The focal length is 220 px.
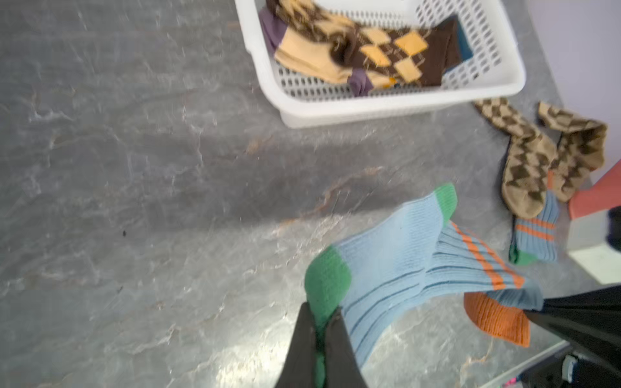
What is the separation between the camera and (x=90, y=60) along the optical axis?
9.70 inches

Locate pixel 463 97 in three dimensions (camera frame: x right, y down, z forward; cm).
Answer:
(17.4, -10.2, 25.3)

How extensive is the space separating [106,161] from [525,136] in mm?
636

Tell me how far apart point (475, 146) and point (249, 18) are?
15.86 inches

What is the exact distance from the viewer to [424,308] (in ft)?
0.974

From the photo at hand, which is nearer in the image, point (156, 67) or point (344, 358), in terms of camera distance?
point (344, 358)

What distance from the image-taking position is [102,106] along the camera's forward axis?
0.790 feet

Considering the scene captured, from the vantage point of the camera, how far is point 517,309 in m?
0.194

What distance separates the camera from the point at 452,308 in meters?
0.309

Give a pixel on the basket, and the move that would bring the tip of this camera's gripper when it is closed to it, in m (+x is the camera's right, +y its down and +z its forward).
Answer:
(370, 107), offset (0.055, -0.126, 0.113)

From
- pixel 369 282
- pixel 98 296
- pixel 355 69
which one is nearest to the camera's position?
pixel 369 282

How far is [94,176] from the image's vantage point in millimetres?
226

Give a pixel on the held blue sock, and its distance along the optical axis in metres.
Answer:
(396, 262), 0.115 metres

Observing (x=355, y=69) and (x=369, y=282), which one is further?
(x=355, y=69)

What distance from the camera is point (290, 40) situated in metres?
0.293

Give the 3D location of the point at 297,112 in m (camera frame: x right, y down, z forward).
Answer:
(-0.013, -0.063, 0.185)

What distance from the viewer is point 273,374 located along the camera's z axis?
0.769 feet

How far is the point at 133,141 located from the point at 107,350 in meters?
0.195

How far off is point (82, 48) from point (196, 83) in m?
0.121
